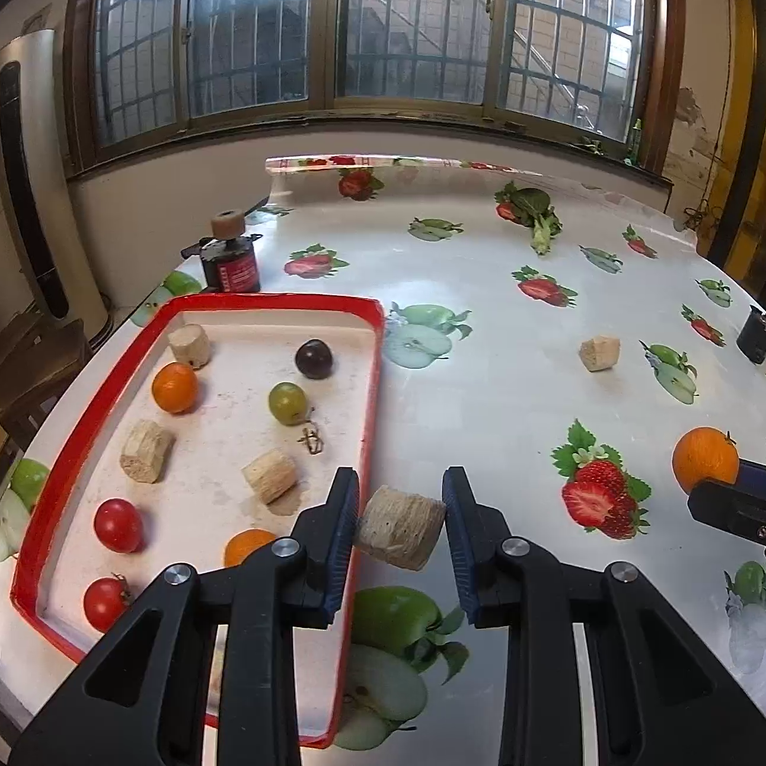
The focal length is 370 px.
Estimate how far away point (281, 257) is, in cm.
41.6
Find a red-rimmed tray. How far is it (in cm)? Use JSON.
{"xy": [201, 502], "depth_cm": 18.7}
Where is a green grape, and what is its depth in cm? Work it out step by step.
Position in the image: (287, 400)
Endpoints: (288, 382), (288, 425)
Size in pixels = 425 - 382 = 43 px
Physical size ≈ 2.7 cm
Distance = focal length * physical size / size in pixels = 370 * 2.7 / 43 = 23.2 cm
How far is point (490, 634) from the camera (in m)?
0.147
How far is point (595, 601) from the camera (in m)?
0.063
